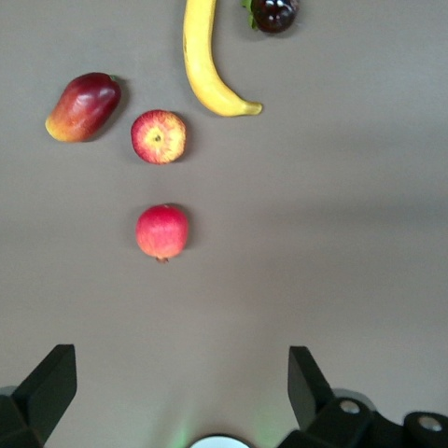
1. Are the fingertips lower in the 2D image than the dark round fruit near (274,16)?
Yes.
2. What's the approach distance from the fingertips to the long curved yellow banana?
Around 33.4 cm to go.
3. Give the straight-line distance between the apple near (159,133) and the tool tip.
About 36.6 cm straight-line.
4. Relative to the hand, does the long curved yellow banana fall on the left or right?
It's right for the long curved yellow banana.
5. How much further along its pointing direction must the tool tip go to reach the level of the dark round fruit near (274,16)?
The dark round fruit near (274,16): 29.6 cm.
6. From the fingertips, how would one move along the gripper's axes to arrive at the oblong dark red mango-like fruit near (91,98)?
I'd say 14.1 cm to the left, 20.6 cm up and 33.4 cm forward.
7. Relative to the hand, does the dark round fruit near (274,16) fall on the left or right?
Easy: right.
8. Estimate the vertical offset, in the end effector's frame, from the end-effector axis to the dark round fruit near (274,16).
In the gripper's own frame, the vertical correction needed to align with the dark round fruit near (274,16) is 29.3 cm up.
